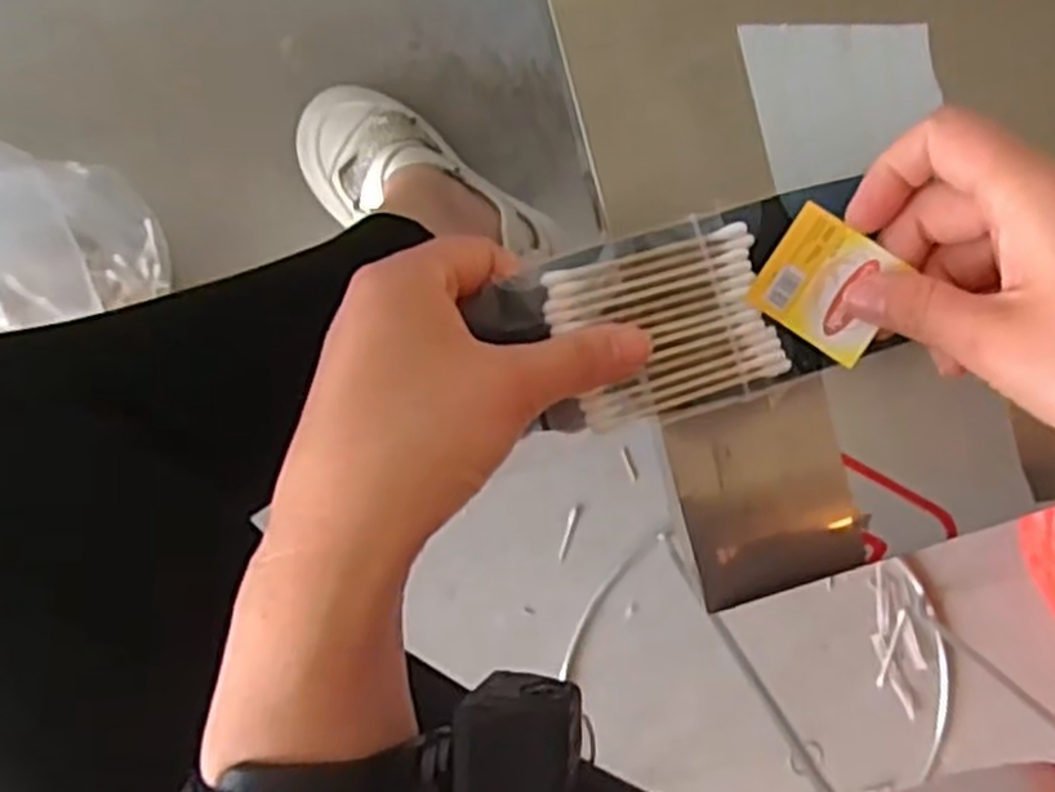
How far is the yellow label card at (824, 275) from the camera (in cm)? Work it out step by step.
Edges: (768, 259), (878, 333)
Real span ~ 4.4 cm
Apparent span = sqrt((878 - 768)**2 + (333 - 259)**2) = 133 px
Focal length ~ 900 px
Depth = focal length * real span / apparent span = 900 * 4.4 / 133 = 29.8 cm
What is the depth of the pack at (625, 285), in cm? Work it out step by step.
Edges: (466, 323), (755, 237)
Real span ~ 10.2 cm
Apparent span = sqrt((755 - 466)**2 + (323 - 237)**2) = 302 px
Depth = focal length * real span / apparent span = 900 * 10.2 / 302 = 30.4 cm
